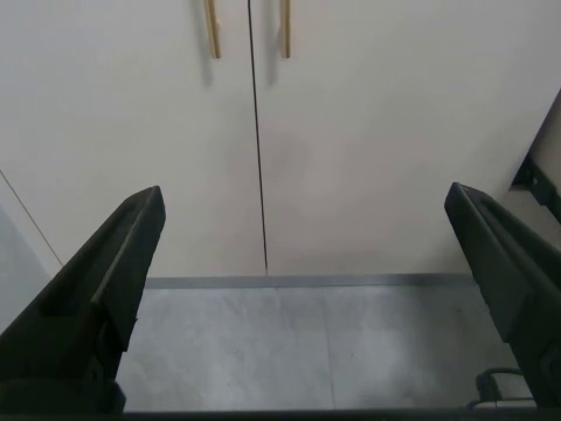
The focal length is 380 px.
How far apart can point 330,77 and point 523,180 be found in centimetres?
35.9

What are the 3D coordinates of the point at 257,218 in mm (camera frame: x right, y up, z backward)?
(-39, -13, -642)

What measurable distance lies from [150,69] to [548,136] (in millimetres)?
551

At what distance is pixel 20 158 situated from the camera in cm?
53.2

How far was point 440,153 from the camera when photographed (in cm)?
56.1

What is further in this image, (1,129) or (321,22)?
(1,129)

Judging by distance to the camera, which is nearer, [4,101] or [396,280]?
[4,101]

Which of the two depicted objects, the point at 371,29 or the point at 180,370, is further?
the point at 180,370

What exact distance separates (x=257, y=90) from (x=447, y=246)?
45.9 centimetres

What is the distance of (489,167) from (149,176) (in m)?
0.518

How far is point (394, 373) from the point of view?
0.713 meters

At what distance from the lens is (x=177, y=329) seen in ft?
2.565

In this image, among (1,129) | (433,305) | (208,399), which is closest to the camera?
(1,129)

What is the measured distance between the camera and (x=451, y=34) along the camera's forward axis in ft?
1.457

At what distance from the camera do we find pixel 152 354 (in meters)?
0.743

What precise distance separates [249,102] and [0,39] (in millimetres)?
290

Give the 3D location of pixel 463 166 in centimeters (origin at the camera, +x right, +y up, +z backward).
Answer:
(27.9, 6.7, -57.8)

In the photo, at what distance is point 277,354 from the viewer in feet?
2.440

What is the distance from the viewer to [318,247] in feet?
2.295

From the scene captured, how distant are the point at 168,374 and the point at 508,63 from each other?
2.442 feet

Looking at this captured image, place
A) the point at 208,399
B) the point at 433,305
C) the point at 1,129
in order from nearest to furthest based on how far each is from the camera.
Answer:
the point at 1,129 → the point at 208,399 → the point at 433,305

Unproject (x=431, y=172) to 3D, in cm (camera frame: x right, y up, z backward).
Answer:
(23.3, 5.9, -58.5)

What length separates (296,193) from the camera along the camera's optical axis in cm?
60.7
